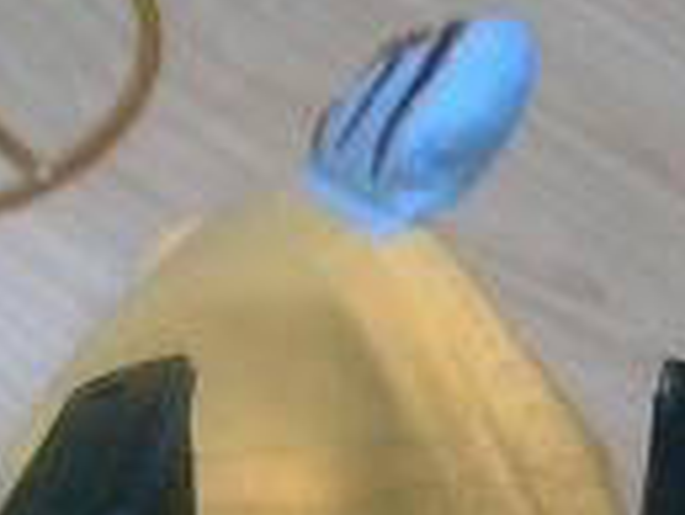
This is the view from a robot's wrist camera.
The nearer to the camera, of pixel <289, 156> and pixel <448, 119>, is pixel <448, 119>.
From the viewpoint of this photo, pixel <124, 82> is 0.349 m away.
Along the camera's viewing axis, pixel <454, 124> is 0.156 m out.
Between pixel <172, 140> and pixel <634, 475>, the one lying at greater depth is pixel <172, 140>.
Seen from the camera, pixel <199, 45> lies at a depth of 0.365 m.
